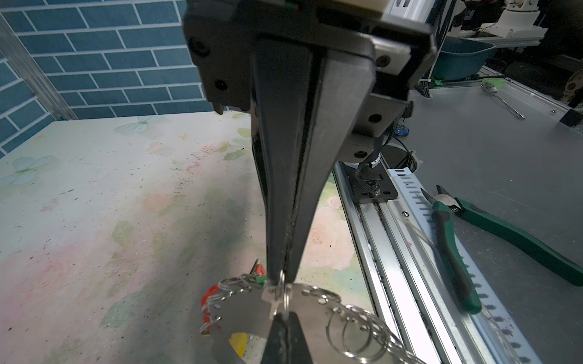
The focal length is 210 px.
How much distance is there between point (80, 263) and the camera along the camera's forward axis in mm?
265

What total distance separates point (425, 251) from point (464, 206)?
0.297 feet

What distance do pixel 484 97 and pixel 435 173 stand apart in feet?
1.234

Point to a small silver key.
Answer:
(272, 295)

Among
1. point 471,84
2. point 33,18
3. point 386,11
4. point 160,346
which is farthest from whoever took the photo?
point 471,84

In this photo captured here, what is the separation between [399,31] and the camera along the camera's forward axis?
0.076 metres

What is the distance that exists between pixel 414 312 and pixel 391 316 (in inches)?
0.96

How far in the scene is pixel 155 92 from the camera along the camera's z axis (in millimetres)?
600

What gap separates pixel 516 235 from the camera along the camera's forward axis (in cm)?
27.1

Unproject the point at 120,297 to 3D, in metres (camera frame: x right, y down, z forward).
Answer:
(-0.205, 0.129, 0.234)

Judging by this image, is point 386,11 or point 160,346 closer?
point 386,11

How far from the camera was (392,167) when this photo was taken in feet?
1.281

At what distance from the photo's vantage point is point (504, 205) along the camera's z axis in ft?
1.080

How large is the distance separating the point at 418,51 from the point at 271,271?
89 millimetres

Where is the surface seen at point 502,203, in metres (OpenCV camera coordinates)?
(0.319, 0.032, 0.331)

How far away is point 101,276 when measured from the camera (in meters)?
0.253

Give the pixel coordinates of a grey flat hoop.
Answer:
(242, 317)

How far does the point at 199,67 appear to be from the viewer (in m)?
0.077
